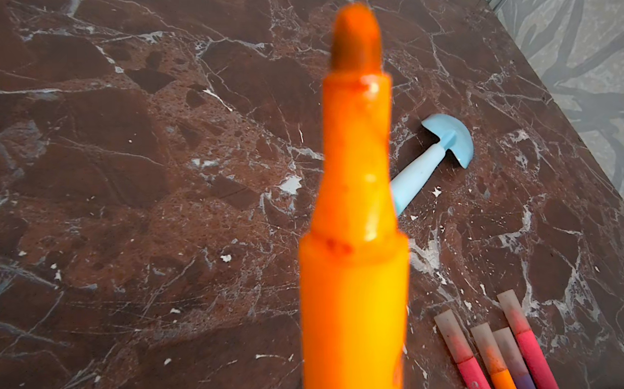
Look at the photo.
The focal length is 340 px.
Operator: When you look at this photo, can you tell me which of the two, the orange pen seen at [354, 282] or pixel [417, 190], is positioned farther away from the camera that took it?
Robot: pixel [417, 190]
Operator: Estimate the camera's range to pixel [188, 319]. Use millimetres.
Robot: 204
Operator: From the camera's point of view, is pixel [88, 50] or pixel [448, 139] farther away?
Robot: pixel [448, 139]
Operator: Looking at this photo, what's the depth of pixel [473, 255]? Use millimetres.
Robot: 310
